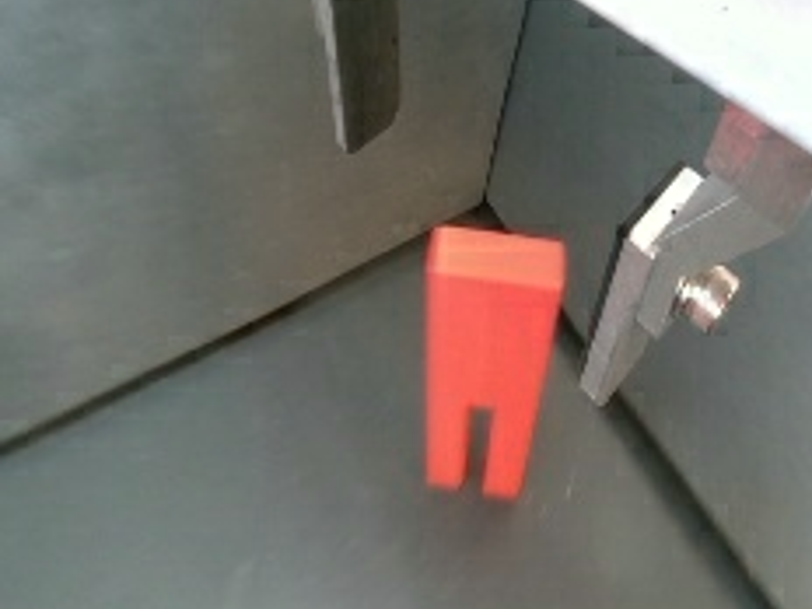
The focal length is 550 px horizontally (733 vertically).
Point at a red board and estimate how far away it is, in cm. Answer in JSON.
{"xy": [491, 299], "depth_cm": 16.7}
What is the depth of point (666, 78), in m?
0.260
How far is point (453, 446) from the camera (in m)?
0.221
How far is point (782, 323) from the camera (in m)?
0.217
